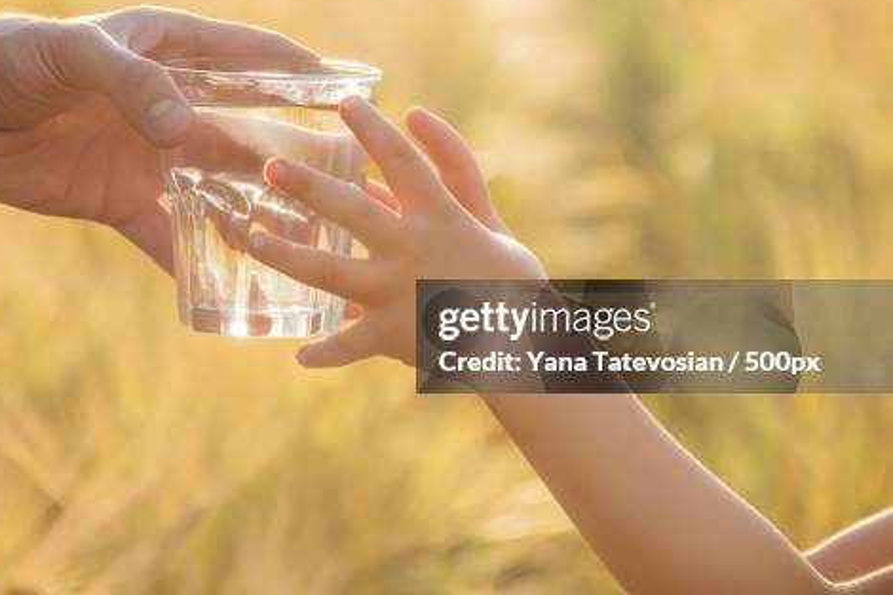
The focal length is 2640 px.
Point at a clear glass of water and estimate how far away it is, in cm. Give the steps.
Location: (242, 194)
Edge pixels: (236, 335), (272, 59)
Apparent span = √((272 − 236)² + (335 − 59)²) = 278 px
Physical span ≈ 9.8 cm
Depth = focal length × physical span / apparent span = 2640 × 9.8 / 278 = 93.1 cm
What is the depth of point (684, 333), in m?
1.279
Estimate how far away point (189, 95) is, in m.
0.915
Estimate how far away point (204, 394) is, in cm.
121.0
